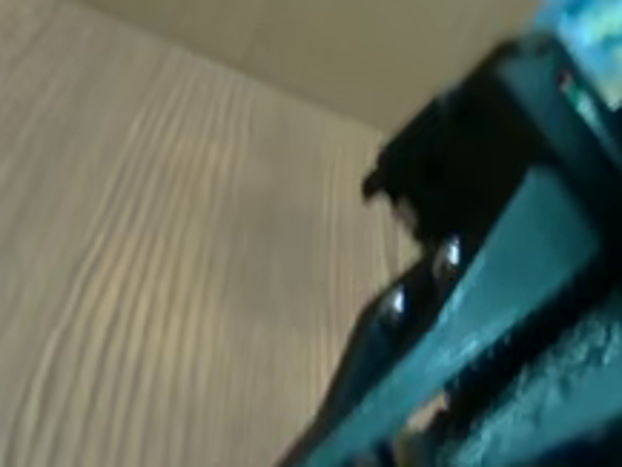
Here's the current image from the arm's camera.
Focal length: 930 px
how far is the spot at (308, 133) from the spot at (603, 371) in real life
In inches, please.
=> 26.4
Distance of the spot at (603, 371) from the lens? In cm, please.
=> 16.1
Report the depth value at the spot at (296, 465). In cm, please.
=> 14.6
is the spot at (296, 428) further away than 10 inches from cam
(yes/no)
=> yes
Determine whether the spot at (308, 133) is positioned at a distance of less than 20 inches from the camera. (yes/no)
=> no
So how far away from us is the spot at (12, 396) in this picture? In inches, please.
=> 19.2
